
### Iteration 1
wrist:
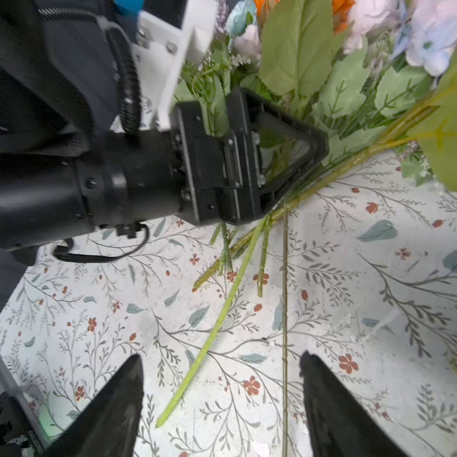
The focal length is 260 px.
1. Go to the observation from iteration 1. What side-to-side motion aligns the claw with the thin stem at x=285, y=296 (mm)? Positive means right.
63

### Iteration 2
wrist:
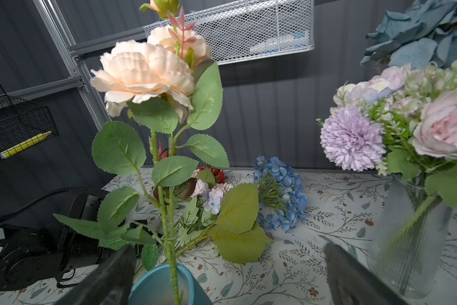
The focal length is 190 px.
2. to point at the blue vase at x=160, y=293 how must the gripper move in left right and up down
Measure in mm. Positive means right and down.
-74, 137

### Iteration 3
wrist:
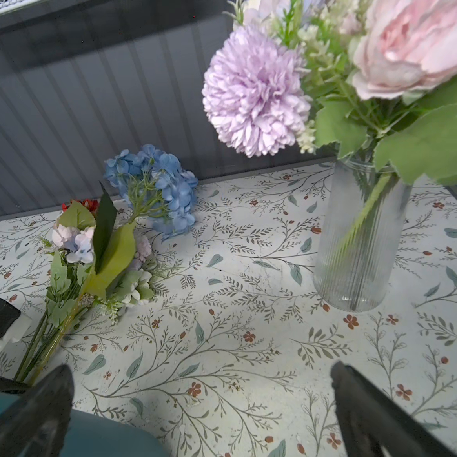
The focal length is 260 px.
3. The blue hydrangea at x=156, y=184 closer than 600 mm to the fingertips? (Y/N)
Y

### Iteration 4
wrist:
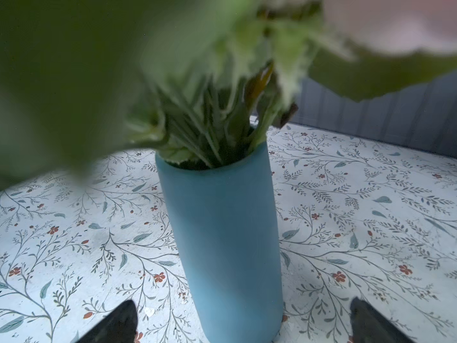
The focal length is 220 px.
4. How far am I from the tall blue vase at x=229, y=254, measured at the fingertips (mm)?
61
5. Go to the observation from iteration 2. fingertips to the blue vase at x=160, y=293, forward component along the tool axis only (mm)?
56
